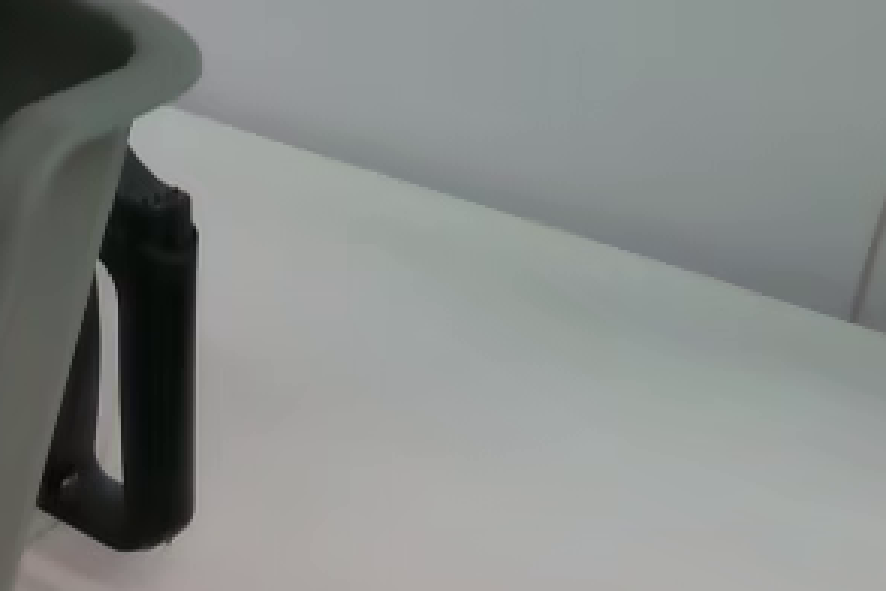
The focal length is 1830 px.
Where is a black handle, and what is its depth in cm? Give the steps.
Location: (131, 514)
Edges: (106, 544), (191, 202)
Size in the image = sqrt((191 - 106)**2 + (544 - 202)**2) = 352 px
Physical size ~ 8.9 cm
Depth = focal length * physical size / size in the image = 1830 * 8.9 / 352 = 46.3 cm
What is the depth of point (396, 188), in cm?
84.2
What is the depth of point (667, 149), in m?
0.86
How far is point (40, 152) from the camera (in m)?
0.22
